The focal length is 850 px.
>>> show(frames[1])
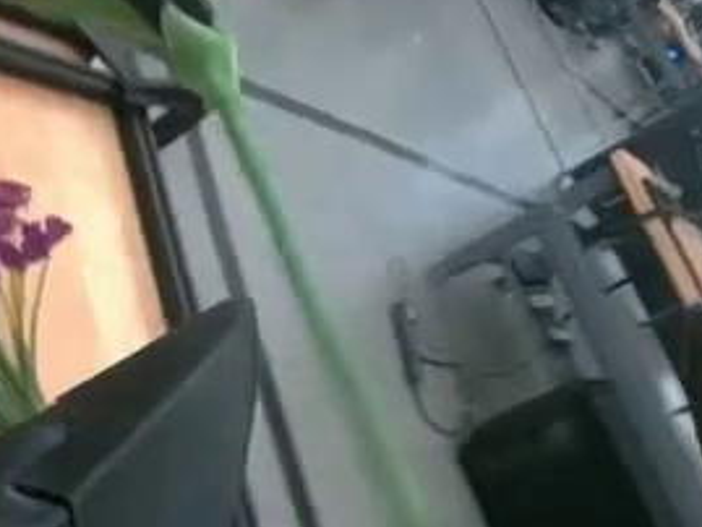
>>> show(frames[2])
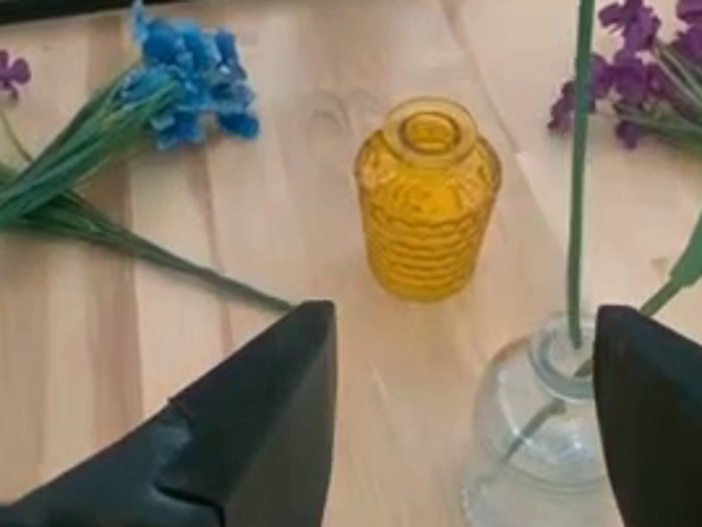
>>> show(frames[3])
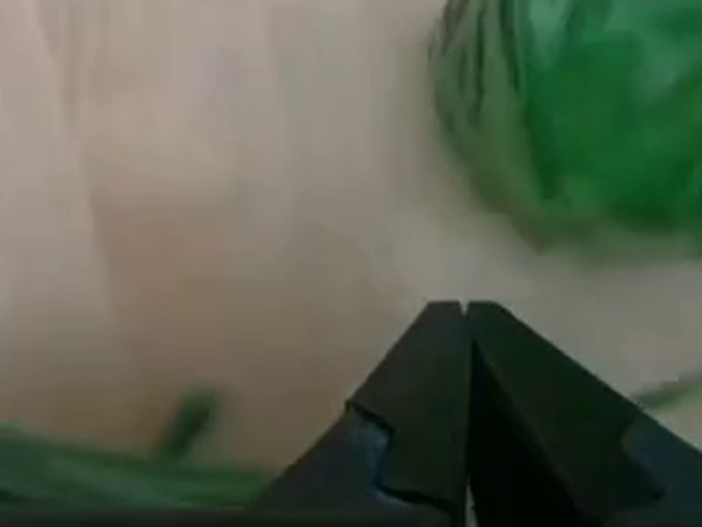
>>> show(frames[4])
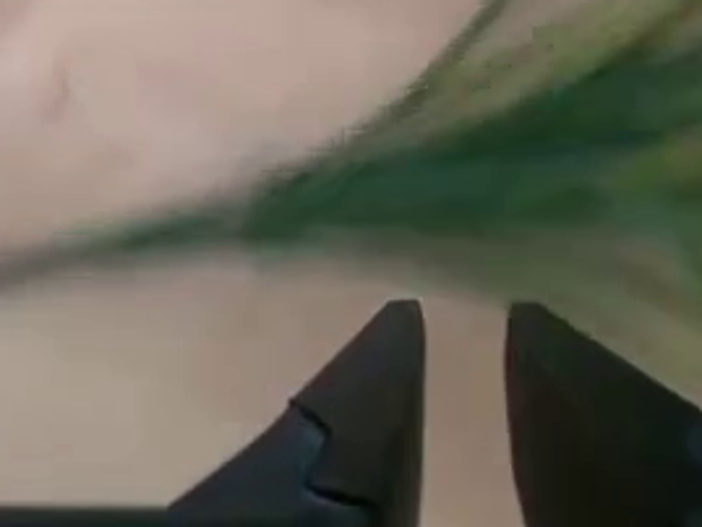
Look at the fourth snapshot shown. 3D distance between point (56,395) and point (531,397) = 0.13 metres
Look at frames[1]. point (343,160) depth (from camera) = 2.95 metres
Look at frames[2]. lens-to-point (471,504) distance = 0.38 metres
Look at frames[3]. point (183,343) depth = 0.14 metres
